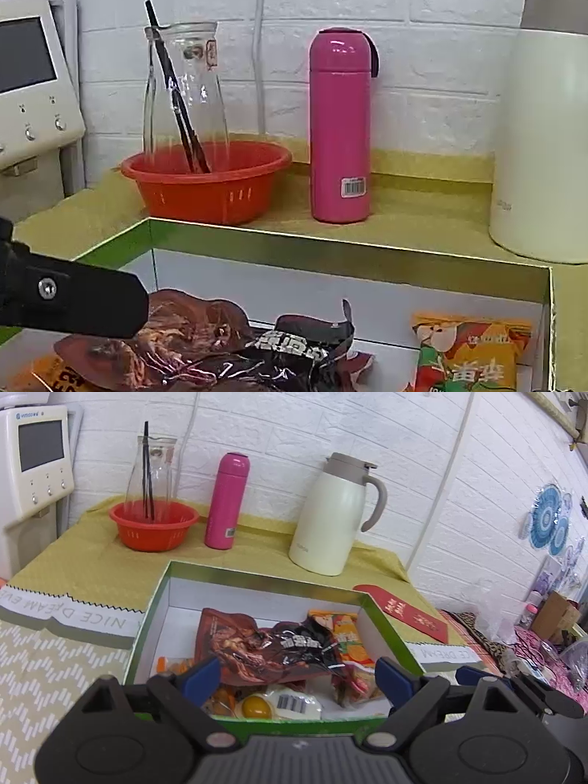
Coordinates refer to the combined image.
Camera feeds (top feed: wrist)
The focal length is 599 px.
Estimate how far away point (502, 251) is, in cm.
56.3
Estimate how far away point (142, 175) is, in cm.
57.7
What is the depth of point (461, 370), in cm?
32.5
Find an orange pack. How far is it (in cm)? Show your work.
Location: (464, 375)
Endpoints: (414, 375), (516, 385)
Size in the image = √((516 - 414)² + (385 - 375)²) = 102 px
True size ≈ 5.7 cm
Distance from the camera = focal length · true size / size in the image = 599 · 5.7 / 102 = 33.5 cm
